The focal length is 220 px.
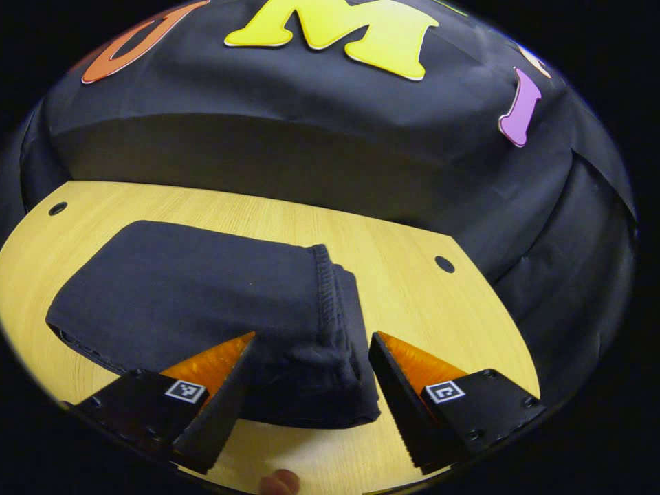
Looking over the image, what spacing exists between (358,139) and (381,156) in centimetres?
5.5

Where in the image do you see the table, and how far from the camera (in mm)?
(432, 309), 316 mm

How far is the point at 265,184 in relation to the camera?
1.248 ft

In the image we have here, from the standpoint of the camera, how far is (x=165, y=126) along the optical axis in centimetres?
24.3

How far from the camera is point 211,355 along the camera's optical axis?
3.95 inches

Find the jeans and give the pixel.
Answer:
(205, 302)

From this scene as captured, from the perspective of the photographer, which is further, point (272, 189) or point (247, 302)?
point (272, 189)

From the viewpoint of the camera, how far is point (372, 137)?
32.9cm

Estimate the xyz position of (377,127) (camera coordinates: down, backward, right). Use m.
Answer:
(-0.230, -0.315, 0.083)

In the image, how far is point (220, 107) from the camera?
24.9 centimetres

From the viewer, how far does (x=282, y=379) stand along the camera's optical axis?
0.506ft

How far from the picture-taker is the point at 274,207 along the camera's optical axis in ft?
1.283

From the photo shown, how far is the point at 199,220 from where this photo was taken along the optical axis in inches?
11.90

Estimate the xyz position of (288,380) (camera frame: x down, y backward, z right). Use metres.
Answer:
(0.131, -0.156, -0.035)

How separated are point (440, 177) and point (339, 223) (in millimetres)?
243

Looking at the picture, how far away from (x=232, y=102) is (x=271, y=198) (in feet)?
0.719

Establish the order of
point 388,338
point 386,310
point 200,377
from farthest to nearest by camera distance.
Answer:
point 386,310
point 388,338
point 200,377

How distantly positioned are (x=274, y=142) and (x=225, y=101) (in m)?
0.122

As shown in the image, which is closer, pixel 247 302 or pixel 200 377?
pixel 200 377
